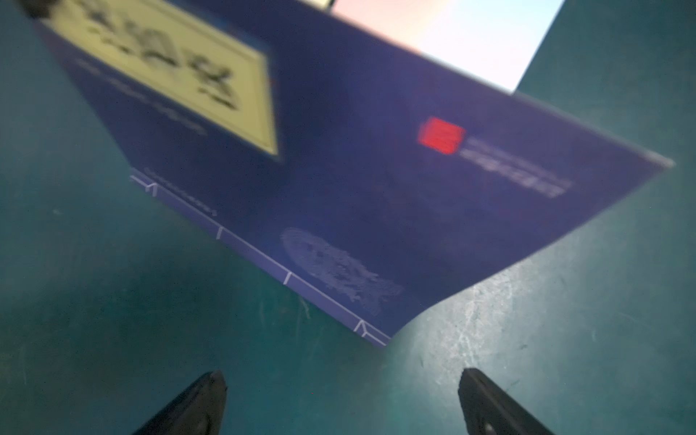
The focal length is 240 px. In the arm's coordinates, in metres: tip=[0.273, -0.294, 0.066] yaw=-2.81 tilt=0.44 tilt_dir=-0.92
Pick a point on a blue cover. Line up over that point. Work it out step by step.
Blue cover: at (426, 177)
Spot straight below the gripper: (356, 313)
Offset right in the image ~ 0.024 m
Offset up in the image ~ 0.063 m
Image right, in the arm's axes = (cos(yaw), sin(yaw)) = (cos(-2.81), sin(-2.81)) = (-0.946, -0.326)
Image up, in the arm's axes = (-sin(yaw), cos(yaw)) = (0.326, -0.946)
Move = offset right * image right + offset up * image up = 0.024 * (-0.946, -0.326) + 0.063 * (0.326, -0.946) = (-0.002, -0.067) m
New position = tip + move = (0.273, -0.294) + (-0.002, -0.067) = (0.271, -0.361) m
Length of the move = sqrt((-0.002)**2 + (-0.067)**2) = 0.067 m
Lined up to begin with (within 0.02 m)? 0.067 >= 0.02, so no
